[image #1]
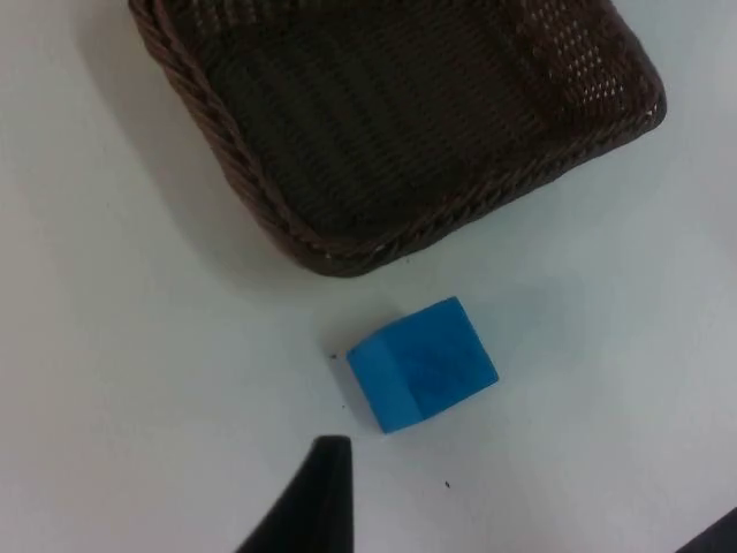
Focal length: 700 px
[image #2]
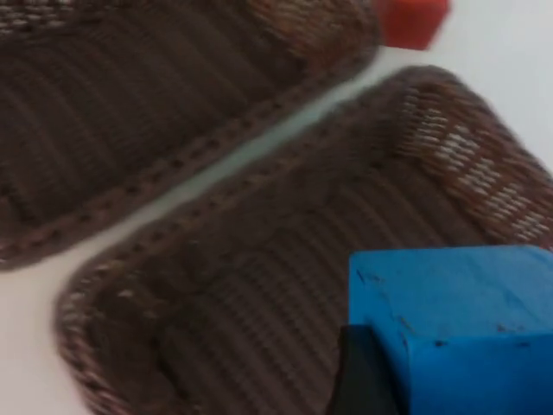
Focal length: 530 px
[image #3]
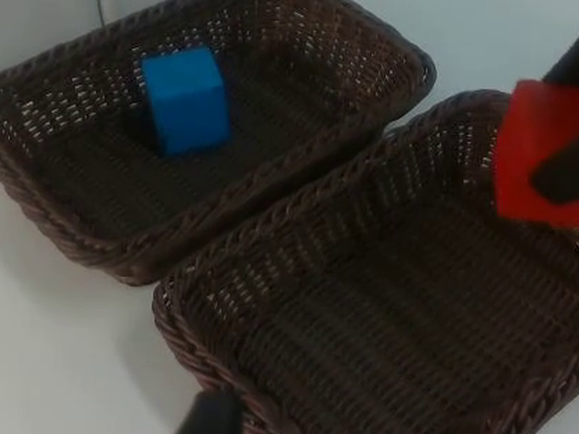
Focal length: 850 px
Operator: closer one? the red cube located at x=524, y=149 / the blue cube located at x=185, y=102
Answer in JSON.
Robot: {"answer": "red cube"}
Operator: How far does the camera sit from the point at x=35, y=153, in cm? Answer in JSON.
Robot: {"answer_cm": 59.4}
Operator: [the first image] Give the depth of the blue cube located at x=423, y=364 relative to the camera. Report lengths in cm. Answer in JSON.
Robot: {"answer_cm": 33.7}
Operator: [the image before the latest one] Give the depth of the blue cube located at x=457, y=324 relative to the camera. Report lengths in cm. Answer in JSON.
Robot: {"answer_cm": 9.4}
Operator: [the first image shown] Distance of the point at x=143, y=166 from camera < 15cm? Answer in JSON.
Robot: {"answer": false}
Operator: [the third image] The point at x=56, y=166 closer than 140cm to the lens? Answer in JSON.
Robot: {"answer": true}
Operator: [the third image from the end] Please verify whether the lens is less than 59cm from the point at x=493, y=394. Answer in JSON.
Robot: {"answer": true}
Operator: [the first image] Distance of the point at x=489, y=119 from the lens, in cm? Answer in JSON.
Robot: {"answer_cm": 45.7}
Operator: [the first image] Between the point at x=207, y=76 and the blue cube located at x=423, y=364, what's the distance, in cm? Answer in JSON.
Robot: {"answer_cm": 20.1}
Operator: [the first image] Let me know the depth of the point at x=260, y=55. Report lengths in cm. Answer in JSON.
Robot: {"answer_cm": 41.1}
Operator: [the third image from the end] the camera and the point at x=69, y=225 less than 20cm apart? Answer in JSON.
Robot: {"answer": false}
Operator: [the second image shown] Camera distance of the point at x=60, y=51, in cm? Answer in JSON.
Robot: {"answer_cm": 36.1}
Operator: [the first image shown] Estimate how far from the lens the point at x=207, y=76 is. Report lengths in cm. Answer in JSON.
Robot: {"answer_cm": 39.4}
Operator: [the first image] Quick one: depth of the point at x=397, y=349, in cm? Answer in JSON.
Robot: {"answer_cm": 33.6}
